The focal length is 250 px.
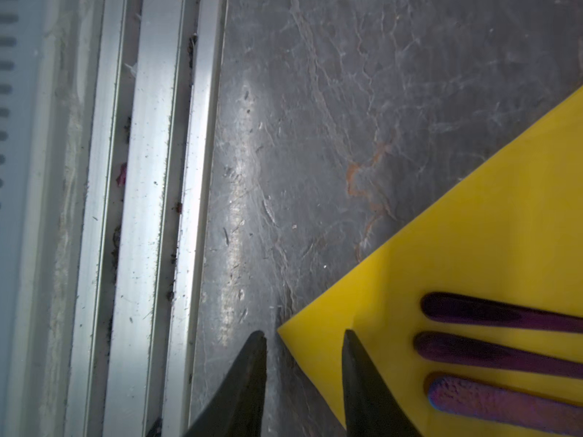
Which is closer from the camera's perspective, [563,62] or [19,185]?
[563,62]

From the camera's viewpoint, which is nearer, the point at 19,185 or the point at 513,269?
the point at 513,269

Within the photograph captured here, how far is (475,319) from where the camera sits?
0.103m

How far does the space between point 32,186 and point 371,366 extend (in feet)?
0.548

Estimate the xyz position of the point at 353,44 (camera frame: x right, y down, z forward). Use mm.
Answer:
(28, -74, 108)

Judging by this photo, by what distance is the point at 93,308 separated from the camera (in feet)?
0.407

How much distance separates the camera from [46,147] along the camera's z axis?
122mm

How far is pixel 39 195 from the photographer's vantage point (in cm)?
12.3

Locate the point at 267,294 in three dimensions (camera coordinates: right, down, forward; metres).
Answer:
(-0.011, 0.032, 0.114)

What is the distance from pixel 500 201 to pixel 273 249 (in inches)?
3.98

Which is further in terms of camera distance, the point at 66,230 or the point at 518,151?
the point at 66,230

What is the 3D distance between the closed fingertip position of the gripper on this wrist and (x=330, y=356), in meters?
0.024

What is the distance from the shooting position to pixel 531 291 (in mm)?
100

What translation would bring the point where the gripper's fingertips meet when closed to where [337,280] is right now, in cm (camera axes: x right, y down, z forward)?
(1.8, -2.1, 1.5)

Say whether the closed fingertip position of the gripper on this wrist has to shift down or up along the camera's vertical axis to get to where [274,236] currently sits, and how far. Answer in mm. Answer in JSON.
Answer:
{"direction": "up", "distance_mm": 39}

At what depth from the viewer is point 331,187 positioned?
0.362ft

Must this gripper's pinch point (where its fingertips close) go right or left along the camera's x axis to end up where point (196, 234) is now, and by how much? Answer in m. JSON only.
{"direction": "left", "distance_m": 0.048}

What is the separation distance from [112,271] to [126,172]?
0.045 metres

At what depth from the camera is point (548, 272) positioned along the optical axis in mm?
99

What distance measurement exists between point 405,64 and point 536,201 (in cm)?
7.9

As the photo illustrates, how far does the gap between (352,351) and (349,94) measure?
9.8 cm

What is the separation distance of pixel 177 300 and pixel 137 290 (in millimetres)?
20

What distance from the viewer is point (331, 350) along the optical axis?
0.112 meters

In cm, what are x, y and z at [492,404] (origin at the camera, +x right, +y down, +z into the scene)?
(8.5, 7.3, 10.1)

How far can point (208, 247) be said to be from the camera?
117 millimetres
